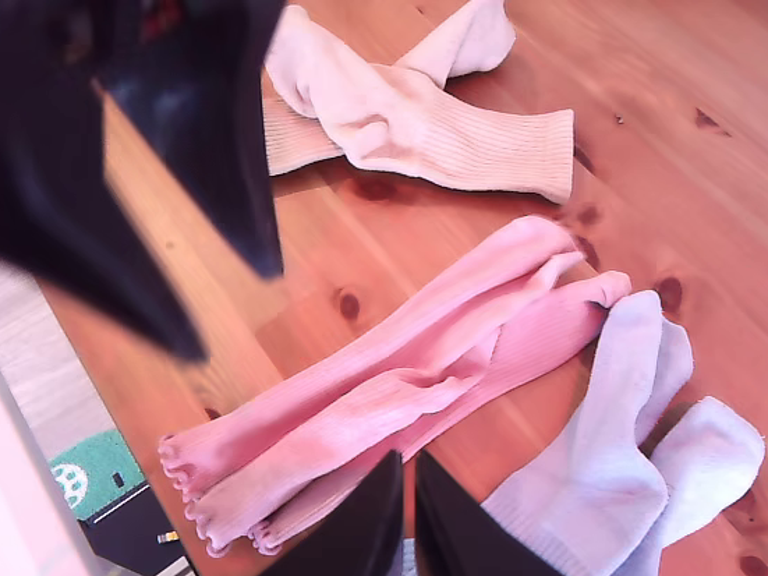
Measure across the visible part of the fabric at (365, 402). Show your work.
Physical size ≈ 21.8 cm
Edges: (187, 514), (553, 286)
Size in the image = √((553 − 187)² + (514 − 286)²) = 431 px
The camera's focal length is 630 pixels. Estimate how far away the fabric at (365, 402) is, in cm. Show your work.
Depth = focal length × physical size ÷ size in the image = 630 × 21.8 ÷ 431 = 31.9 cm
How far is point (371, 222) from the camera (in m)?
0.391
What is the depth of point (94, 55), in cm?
12.5
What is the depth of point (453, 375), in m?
0.325
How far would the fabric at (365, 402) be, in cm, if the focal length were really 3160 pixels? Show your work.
Depth = focal length × physical size ÷ size in the image = 3160 × 21.8 ÷ 431 = 159.8 cm
